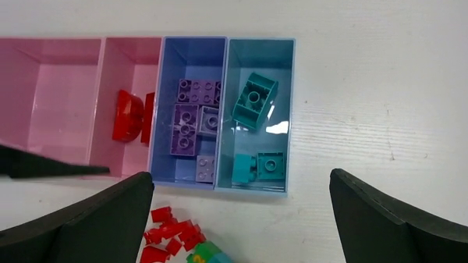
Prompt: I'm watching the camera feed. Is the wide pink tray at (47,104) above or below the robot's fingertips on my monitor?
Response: Above

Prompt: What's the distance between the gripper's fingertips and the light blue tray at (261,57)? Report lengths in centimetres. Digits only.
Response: 25.2

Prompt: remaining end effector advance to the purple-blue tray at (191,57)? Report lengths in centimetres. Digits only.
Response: 25.0

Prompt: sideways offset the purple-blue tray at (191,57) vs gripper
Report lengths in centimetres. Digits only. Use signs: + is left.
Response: +7.0

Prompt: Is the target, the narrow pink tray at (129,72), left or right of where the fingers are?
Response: left

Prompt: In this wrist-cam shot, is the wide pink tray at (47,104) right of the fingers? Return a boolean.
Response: False

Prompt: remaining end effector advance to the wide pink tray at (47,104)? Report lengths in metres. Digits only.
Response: 0.235

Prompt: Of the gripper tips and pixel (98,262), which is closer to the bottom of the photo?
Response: Pixel (98,262)

